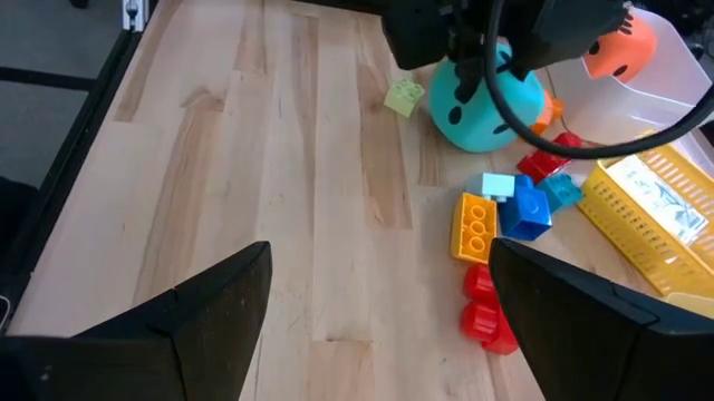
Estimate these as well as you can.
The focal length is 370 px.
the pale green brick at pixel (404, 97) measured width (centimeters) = 3.6
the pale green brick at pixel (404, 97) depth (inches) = 15.4
